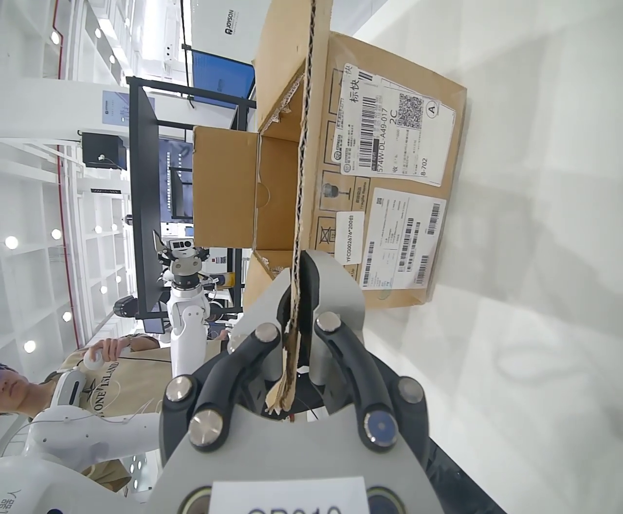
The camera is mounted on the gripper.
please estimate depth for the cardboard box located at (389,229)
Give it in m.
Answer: 0.233
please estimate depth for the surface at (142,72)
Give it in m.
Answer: 3.736
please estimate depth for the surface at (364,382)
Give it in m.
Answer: 0.067
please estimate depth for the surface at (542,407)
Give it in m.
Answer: 0.178
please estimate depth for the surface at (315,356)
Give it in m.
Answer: 0.086
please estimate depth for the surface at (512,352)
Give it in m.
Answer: 0.201
